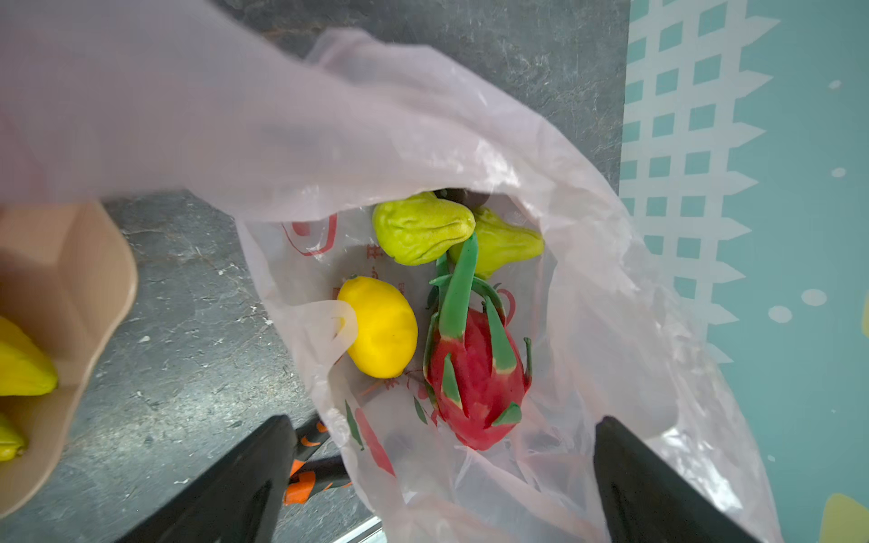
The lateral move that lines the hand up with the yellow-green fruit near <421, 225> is 0.5 inches left.
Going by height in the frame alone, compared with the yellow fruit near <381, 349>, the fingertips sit lower.
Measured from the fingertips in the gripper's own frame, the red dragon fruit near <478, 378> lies 1.4 inches right, 4.4 inches down and 5.1 inches forward.
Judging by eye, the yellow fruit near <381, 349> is 9.1 inches from the camera.
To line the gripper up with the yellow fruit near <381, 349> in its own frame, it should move 1.7 inches left and 2.8 inches down.
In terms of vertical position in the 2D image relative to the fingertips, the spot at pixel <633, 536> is further down.
